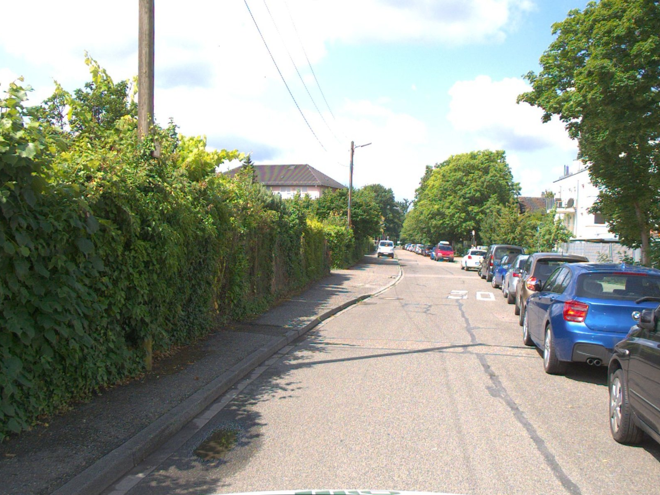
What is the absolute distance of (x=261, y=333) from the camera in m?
11.2

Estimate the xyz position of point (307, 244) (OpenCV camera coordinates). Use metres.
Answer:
(-0.79, -0.09, 23.70)

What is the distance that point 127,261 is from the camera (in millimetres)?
6389

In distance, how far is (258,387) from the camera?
7.30 metres

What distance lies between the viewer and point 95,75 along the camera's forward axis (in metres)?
8.56

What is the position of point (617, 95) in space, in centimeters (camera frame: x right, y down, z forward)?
(1012, -510, 2373)

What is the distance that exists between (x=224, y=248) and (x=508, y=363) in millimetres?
4333

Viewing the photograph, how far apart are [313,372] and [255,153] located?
2.97 metres

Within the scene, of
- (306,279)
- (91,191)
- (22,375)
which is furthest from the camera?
(306,279)

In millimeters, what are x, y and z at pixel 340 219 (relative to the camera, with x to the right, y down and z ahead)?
(624, -1641, 40390)

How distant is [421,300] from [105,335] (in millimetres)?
14832

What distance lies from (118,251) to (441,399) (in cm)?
356

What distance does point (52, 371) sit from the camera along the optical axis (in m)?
5.17

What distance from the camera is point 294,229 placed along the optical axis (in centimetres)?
1847

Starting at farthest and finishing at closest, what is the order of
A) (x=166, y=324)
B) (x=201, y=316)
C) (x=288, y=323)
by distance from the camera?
(x=288, y=323) > (x=201, y=316) > (x=166, y=324)

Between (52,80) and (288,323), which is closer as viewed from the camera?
(52,80)

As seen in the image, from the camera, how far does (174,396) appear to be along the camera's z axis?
6360 millimetres

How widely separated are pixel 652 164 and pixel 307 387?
2564 centimetres

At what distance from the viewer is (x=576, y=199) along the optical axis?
69.1 metres

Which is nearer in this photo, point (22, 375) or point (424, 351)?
point (22, 375)

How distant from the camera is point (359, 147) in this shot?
142 feet

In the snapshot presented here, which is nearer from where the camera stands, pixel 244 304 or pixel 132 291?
pixel 132 291

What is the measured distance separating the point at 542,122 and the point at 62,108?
25643 millimetres
